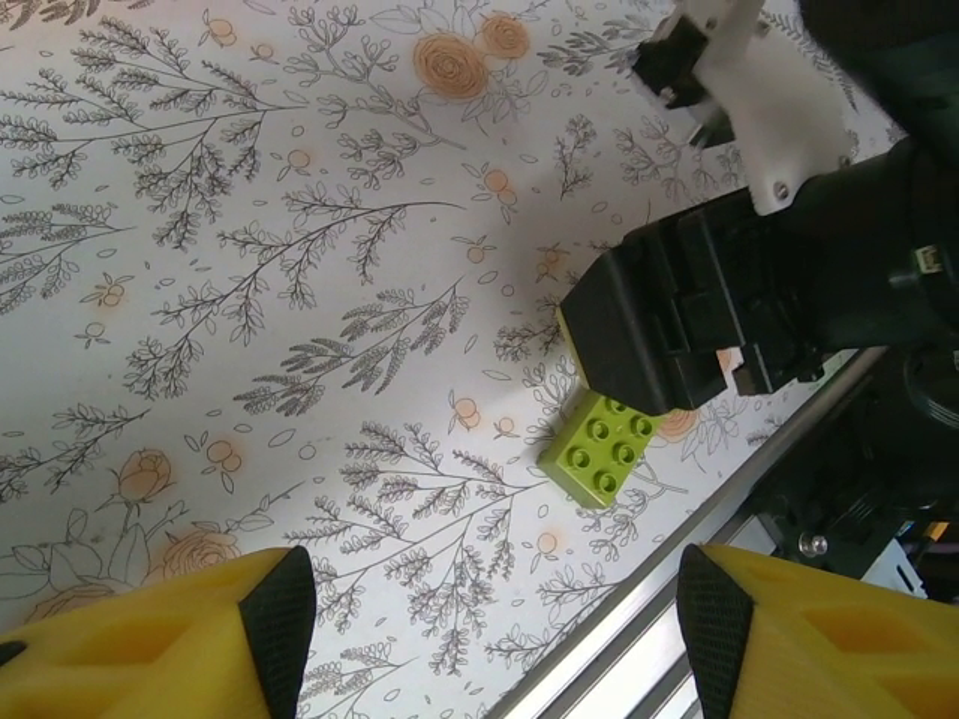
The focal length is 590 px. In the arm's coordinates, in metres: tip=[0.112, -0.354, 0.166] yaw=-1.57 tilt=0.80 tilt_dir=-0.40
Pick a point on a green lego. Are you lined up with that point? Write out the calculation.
Green lego: at (594, 453)
Going straight down, the gripper lands at: (352, 543)
Offset right in the image: about 0.100 m
Offset up in the image: about 0.036 m
Image right, in the arm's axes = (cos(yaw), sin(yaw)) = (cos(-1.57), sin(-1.57)) = (0.001, -1.000)
Image up, in the arm's axes = (-sin(yaw), cos(yaw)) = (1.000, 0.001)
Move = offset right * image right + offset up * image up = 0.100 * (0.001, -1.000) + 0.036 * (1.000, 0.001) = (0.036, -0.100) m
Goal = tip + move = (0.112, -0.354) + (0.036, -0.100) = (0.148, -0.454) m
Distance to move = sqrt(0.036^2 + (-0.100)^2) = 0.106 m
Lined up (within 0.02 m)? 0.106 >= 0.02, so no
